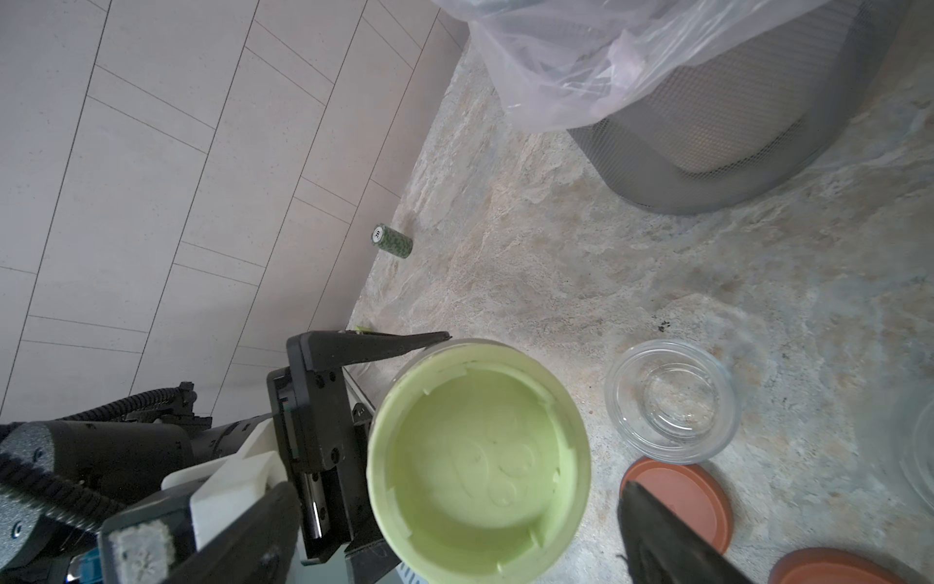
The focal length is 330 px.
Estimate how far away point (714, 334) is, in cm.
30.3
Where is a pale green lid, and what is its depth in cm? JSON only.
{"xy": [478, 465], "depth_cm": 12.8}
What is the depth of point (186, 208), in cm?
53.6
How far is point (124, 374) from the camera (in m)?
0.576
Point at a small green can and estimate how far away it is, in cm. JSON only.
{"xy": [387, 238], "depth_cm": 58.0}
